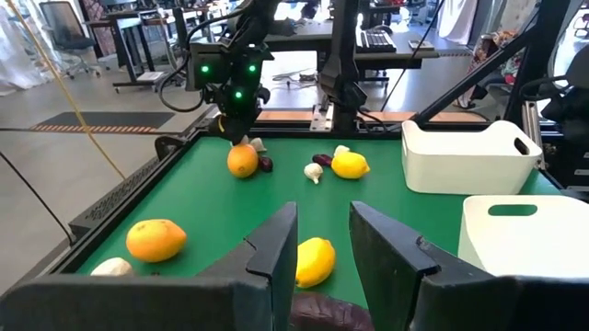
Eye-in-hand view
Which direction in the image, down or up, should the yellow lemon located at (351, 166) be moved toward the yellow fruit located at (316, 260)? down
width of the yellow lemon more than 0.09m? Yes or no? no
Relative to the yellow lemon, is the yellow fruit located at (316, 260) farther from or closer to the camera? closer
